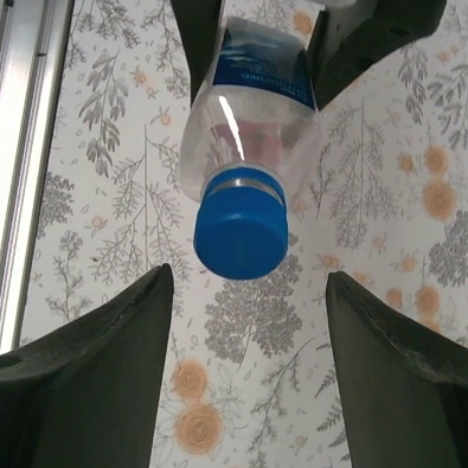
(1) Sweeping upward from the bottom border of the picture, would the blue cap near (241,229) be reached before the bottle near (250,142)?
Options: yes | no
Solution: yes
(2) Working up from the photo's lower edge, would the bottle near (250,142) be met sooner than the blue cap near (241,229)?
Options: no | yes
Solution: no
